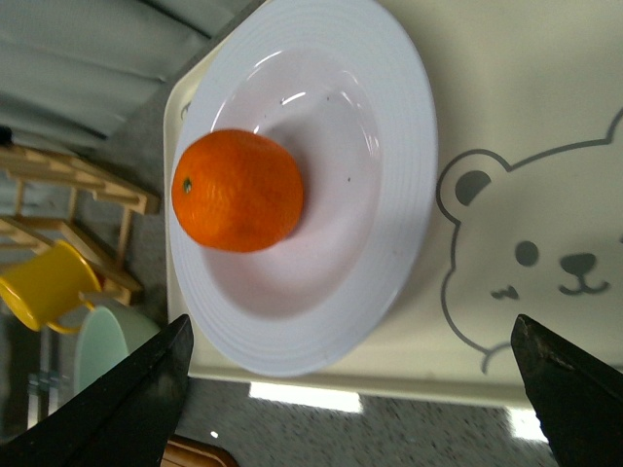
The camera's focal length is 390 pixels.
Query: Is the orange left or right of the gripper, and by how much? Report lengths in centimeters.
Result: left by 4.5
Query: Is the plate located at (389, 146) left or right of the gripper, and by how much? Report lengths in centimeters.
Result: right by 2.7
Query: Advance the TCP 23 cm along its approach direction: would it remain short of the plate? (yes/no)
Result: No
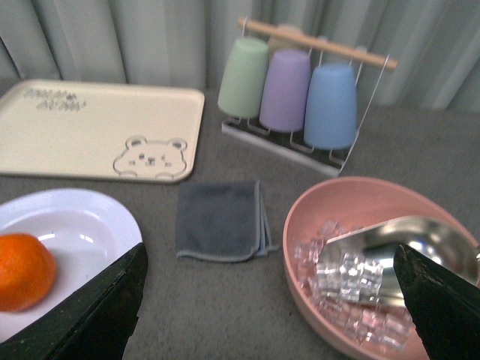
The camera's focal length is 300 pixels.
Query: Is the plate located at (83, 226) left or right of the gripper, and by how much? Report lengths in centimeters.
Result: left by 21.2
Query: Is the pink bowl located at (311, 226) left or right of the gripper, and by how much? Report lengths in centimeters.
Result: right by 7.8
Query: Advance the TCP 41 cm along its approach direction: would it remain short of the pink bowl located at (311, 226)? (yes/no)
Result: No
